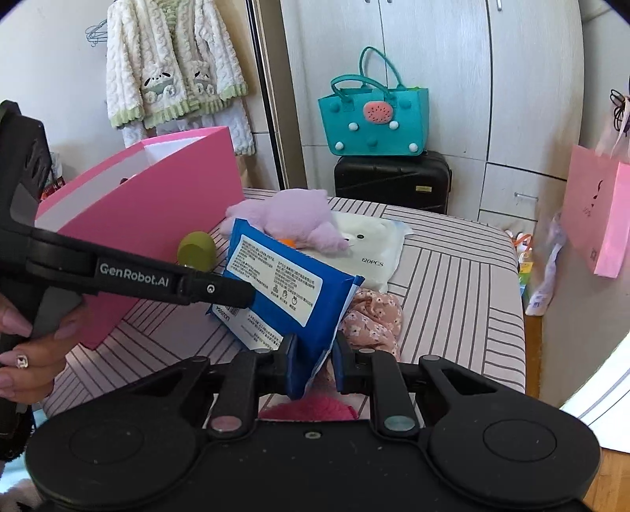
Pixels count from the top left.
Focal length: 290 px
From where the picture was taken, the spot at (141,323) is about 23.4 cm away.
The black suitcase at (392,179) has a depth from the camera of 79.0 cm.
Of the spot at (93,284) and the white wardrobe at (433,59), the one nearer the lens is the spot at (93,284).
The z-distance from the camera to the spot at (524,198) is 81.8 cm.
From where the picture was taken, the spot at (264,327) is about 15.9 cm away.
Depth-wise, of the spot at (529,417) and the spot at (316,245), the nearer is the spot at (529,417).
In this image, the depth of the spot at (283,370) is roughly 9.5 cm.
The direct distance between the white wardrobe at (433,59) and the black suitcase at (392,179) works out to 43.8 cm.
